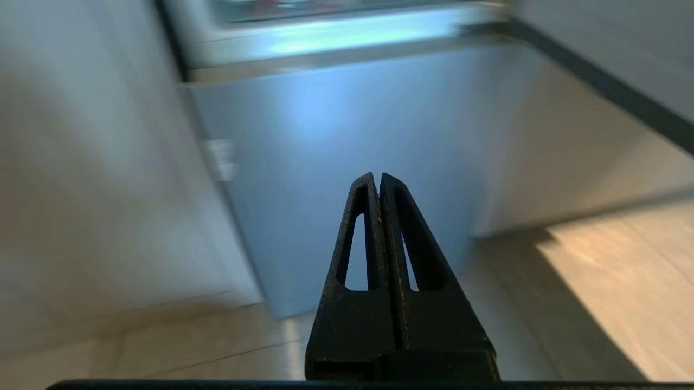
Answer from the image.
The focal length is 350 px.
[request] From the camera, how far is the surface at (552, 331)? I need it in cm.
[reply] 106 cm.
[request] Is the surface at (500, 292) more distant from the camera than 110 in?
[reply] Nope.
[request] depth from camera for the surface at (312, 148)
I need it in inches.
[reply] 26 in.
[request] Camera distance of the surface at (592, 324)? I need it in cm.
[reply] 107 cm.
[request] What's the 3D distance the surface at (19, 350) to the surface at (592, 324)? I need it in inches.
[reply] 68 in.
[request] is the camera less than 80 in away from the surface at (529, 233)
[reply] Yep.
